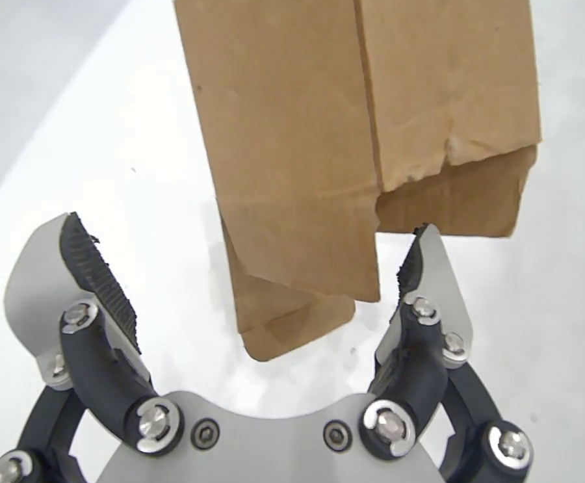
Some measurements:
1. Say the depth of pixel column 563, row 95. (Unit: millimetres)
About 268 millimetres.
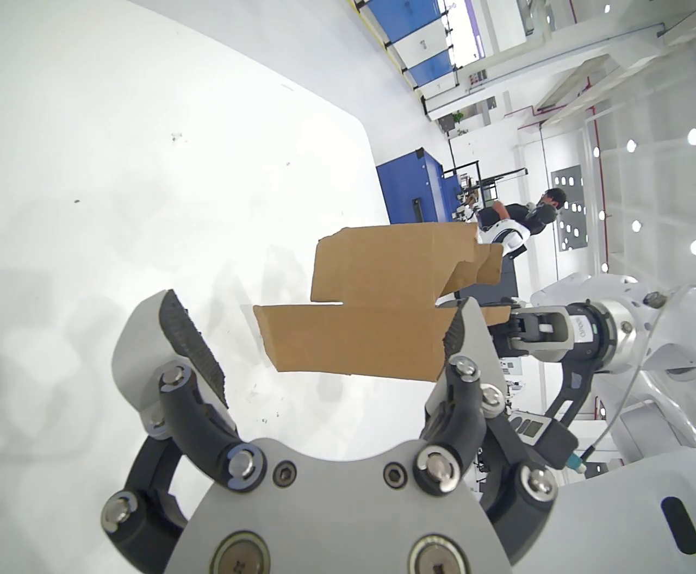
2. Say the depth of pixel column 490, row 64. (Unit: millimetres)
About 4734 millimetres.
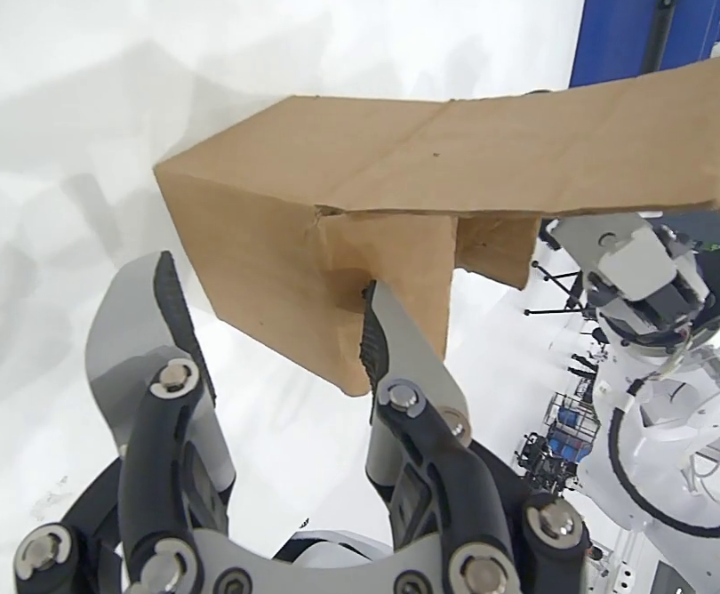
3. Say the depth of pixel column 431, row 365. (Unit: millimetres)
About 105 millimetres.
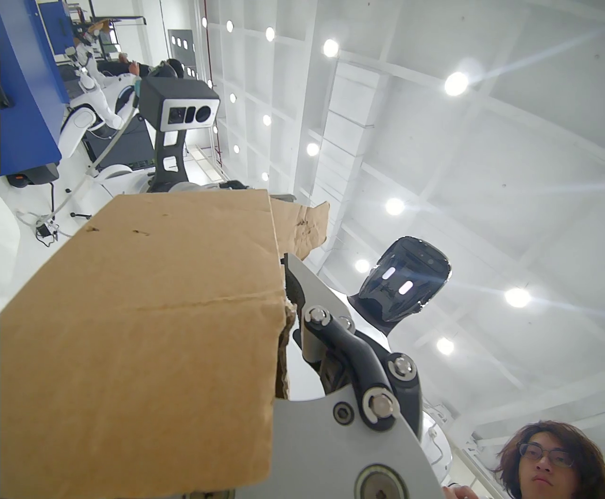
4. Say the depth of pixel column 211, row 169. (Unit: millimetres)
About 8922 millimetres.
